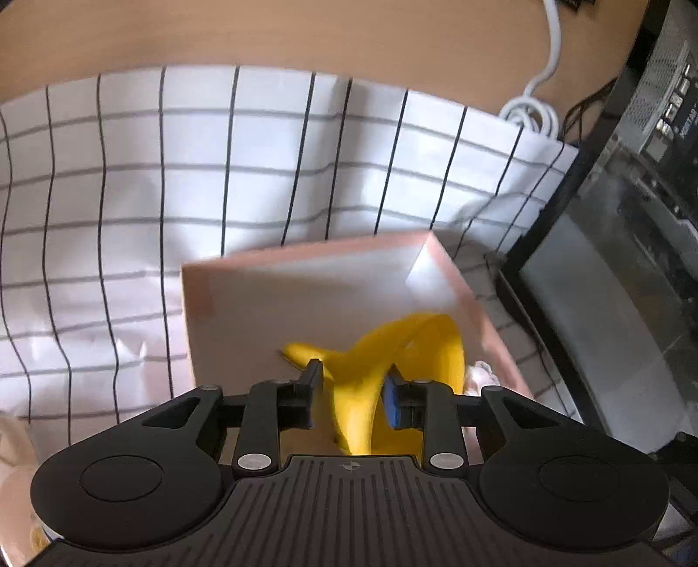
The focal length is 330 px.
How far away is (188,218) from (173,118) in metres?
0.073

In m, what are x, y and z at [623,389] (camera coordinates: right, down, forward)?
(0.237, 0.087, 0.199)

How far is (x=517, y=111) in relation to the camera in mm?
212

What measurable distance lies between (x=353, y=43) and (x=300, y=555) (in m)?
0.243

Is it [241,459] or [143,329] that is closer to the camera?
[241,459]

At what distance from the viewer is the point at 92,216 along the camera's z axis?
0.175 m

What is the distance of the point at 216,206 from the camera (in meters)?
0.210

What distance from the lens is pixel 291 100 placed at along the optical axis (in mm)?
177

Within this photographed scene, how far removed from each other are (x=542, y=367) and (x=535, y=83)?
262 millimetres

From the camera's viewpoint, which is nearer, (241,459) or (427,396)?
(241,459)

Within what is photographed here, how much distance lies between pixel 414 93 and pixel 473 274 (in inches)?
7.52

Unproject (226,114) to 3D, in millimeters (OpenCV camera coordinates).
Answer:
(-77, -109, 173)

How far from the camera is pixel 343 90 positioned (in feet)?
0.638

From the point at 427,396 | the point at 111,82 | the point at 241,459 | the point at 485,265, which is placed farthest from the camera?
the point at 485,265

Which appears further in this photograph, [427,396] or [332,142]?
[332,142]

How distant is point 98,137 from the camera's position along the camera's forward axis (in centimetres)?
15.6

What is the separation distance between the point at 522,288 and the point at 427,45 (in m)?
0.247

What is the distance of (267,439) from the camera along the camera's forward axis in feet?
0.224

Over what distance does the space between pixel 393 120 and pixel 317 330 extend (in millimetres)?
174

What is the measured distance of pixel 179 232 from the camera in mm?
210

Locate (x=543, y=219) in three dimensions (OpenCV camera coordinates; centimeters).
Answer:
(18.7, -6.6, 27.2)

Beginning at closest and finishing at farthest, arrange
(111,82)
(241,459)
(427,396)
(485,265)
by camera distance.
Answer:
(241,459), (427,396), (111,82), (485,265)

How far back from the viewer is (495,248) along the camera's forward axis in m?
0.318
